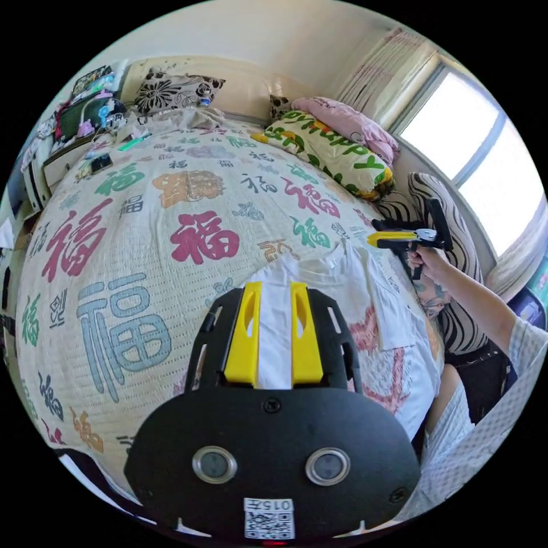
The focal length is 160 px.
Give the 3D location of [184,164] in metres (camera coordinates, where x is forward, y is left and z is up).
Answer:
(0.479, 0.371, 0.461)

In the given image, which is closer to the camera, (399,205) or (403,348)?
(403,348)

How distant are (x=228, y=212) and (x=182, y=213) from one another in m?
0.123

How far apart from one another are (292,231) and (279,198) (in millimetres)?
175

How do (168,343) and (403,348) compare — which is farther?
(403,348)

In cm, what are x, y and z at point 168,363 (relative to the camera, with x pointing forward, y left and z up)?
(20.0, 17.3, -13.4)

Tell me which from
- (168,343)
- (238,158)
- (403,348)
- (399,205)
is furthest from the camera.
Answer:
(399,205)

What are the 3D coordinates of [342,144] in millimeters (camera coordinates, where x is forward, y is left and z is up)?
(906, -500, 1034)

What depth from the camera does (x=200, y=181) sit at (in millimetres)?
446

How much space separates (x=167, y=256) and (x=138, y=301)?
0.360 feet

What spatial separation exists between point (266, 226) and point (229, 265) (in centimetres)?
17.3

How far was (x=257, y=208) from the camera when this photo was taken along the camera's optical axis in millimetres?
467

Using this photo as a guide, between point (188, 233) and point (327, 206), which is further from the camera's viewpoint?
point (327, 206)

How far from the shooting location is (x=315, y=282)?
39.5 centimetres

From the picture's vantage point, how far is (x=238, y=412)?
1.68 inches

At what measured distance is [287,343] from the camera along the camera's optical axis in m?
0.294

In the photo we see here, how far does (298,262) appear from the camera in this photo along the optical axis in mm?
409

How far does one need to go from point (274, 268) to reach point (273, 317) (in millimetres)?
118

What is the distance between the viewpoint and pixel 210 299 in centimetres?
28.3

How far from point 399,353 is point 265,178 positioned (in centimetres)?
80.8

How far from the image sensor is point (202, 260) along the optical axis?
31.6cm

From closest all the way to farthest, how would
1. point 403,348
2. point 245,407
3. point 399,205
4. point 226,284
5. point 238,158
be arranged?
point 245,407
point 226,284
point 403,348
point 238,158
point 399,205

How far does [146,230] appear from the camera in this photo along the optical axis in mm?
289
